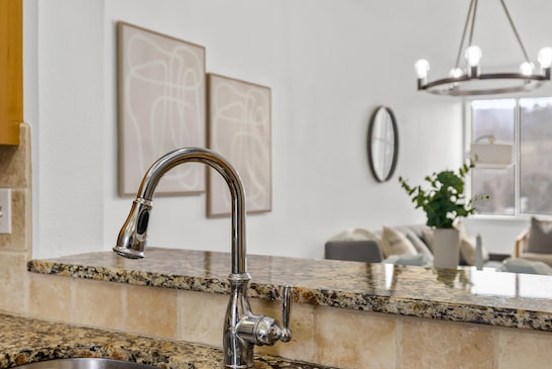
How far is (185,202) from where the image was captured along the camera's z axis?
123 inches

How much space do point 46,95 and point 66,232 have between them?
1.16 ft

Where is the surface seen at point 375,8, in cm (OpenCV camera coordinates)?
(88, -155, 532)

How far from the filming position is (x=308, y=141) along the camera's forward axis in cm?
440

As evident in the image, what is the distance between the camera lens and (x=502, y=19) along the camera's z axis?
17.9 ft

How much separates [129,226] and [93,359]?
0.47 metres

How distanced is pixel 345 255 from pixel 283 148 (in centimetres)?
85

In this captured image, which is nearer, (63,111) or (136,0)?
(63,111)

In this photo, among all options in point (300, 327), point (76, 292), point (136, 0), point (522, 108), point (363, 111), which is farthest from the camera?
point (522, 108)

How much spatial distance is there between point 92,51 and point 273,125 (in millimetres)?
2380

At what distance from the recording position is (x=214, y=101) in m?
3.33

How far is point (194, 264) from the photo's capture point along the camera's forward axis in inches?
54.7

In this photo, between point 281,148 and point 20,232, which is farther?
point 281,148

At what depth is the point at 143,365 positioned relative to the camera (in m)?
1.17

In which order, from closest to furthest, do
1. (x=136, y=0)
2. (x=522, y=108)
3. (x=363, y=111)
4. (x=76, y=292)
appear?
(x=76, y=292) < (x=136, y=0) < (x=363, y=111) < (x=522, y=108)

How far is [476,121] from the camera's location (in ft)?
25.6

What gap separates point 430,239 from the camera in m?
5.59

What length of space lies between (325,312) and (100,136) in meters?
0.90

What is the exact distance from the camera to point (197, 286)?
1200mm

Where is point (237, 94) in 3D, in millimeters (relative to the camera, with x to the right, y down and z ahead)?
(-224, -526, 3533)

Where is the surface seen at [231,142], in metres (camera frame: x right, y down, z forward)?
(-0.26, -0.24, 3.48)

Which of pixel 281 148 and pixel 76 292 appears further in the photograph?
pixel 281 148

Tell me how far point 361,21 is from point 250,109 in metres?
2.09
